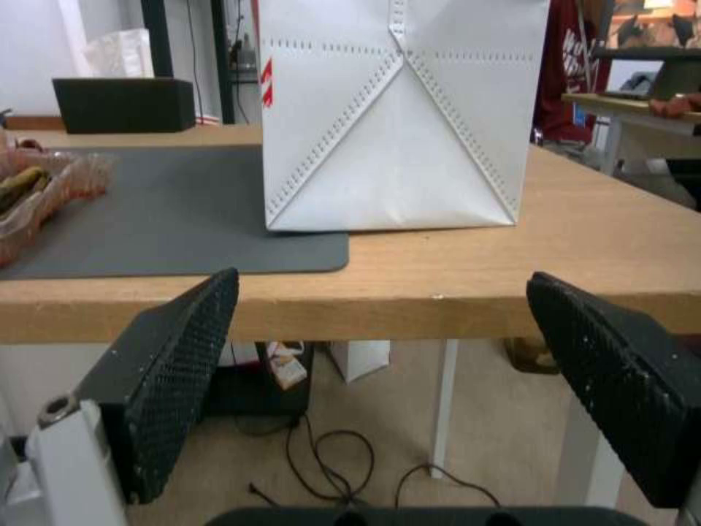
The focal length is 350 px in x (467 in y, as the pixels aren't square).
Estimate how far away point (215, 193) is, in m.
0.340
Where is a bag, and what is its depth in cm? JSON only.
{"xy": [398, 101], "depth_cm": 24.6}
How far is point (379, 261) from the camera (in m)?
0.221
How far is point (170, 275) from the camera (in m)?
0.203
